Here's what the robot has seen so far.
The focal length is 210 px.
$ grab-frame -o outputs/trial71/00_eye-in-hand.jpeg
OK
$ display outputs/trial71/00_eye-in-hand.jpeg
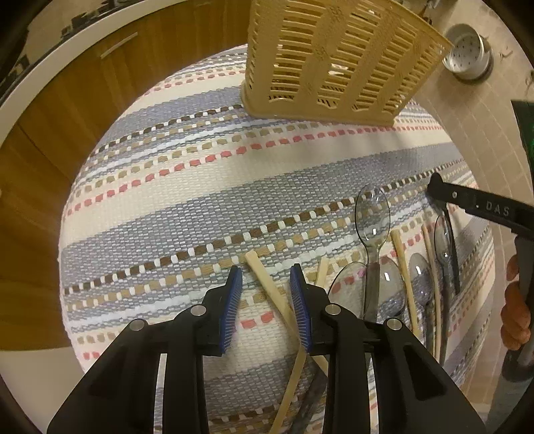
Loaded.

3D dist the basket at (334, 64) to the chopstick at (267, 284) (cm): 17.6
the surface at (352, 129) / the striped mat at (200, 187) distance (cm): 16.5
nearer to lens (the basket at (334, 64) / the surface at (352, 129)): basket at (334, 64)
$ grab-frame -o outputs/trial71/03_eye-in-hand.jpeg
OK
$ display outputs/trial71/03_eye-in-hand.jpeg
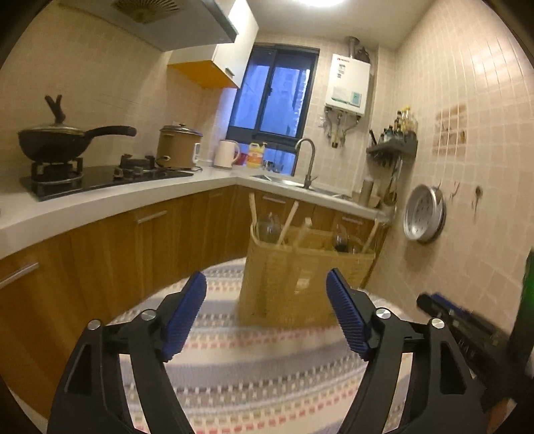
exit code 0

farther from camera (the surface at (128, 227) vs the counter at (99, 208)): surface at (128, 227)
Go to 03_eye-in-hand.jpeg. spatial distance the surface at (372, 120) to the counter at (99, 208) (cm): 181.7
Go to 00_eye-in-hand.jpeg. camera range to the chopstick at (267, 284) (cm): 13.0
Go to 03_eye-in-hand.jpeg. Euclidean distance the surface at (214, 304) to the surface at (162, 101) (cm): 137.0
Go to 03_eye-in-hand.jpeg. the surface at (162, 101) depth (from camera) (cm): 108.7
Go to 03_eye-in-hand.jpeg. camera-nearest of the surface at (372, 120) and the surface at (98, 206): surface at (98, 206)
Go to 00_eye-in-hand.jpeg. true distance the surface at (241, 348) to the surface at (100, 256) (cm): 12.6
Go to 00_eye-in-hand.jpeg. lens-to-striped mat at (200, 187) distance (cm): 14.8
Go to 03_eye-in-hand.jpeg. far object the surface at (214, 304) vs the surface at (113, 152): surface at (113, 152)
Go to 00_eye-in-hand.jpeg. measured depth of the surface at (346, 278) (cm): 14.0
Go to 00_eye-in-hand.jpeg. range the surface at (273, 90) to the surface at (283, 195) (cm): 9.3
